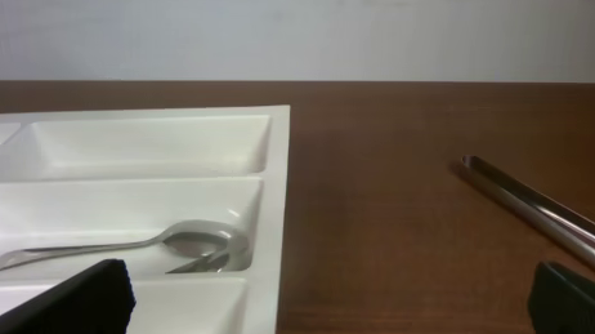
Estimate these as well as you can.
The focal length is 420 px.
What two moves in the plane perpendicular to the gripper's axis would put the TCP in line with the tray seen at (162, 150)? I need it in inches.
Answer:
6.7 in left, then 5.1 in down
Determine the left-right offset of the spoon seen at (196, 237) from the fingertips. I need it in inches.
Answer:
4.1 in left
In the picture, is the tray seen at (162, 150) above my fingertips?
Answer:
yes
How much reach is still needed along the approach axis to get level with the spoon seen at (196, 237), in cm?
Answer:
19.1 cm
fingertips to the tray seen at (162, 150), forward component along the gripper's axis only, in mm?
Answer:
309 mm
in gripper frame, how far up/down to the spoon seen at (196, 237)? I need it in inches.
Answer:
5.7 in down
